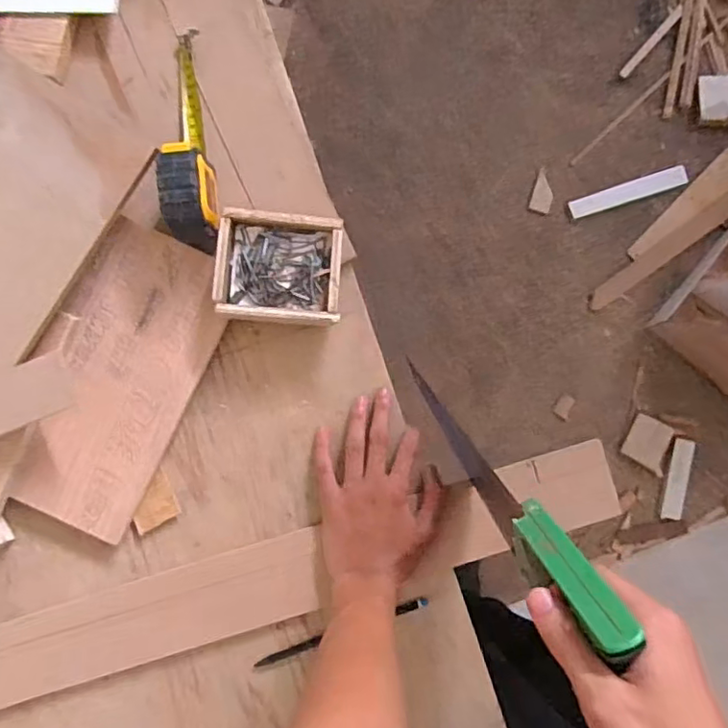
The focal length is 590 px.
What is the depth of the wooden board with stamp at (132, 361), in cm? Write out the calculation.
Edge pixels: (174, 239), (42, 514)
Physical size ~ 28.2 cm
Apparent size = sqrt((174 - 42)**2 + (514 - 239)**2) = 305 px
Depth = focal length * physical size / apparent size = 590 * 28.2 / 305 = 54.6 cm
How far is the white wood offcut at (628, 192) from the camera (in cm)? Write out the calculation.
Edge pixels: (569, 211), (686, 174)
Physical size ~ 28.2 cm
Apparent size = sqrt((686 - 569)**2 + (211 - 174)**2) = 123 px
Depth = focal length * physical size / apparent size = 590 * 28.2 / 123 = 135.3 cm
